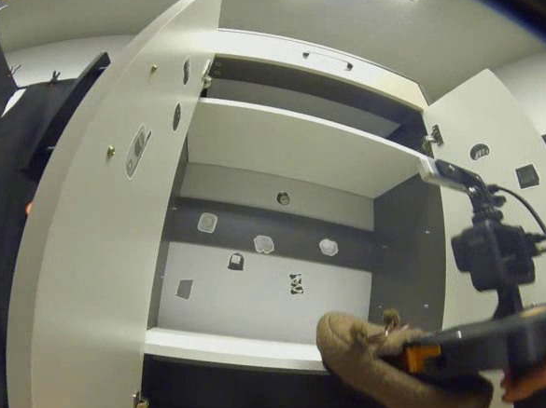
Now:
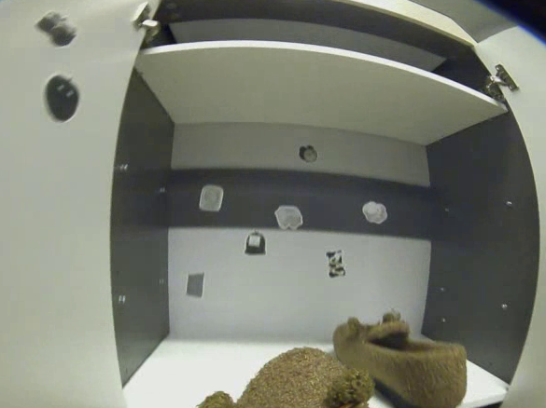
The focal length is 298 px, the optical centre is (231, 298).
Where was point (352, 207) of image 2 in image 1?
[312, 242]
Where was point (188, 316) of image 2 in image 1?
[174, 312]
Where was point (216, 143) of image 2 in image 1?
[217, 184]
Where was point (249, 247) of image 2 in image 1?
[231, 263]
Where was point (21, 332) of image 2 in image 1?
[140, 218]
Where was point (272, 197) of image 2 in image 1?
[253, 227]
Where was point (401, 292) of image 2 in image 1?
[347, 309]
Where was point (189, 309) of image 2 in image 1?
[176, 307]
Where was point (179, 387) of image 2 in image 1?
[177, 342]
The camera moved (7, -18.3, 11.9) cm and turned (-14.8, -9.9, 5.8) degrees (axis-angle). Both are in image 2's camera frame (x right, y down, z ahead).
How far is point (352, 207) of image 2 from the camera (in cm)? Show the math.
Same point in image 1: (312, 242)
Lens distortion: too large to triangulate
Depth: about 54.8 cm
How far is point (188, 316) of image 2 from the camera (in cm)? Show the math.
Same point in image 1: (174, 312)
Lens distortion: small
With the camera's turn undone = (174, 312) rotated by (14.8, 9.9, -5.8) degrees = (224, 238)
Parallax in y = 238 - 316 = -78 px
Pixels from centre = 238 - 298 = -60 px
Depth = (focal length * move down - pixels from centre * move ahead) / parallax = (298 * (-18.3) - (-60) * 11.9) / (-78) = (-5453.4 - (-714)) / (-78) = -4739.4 / (-78) = 60.8 cm
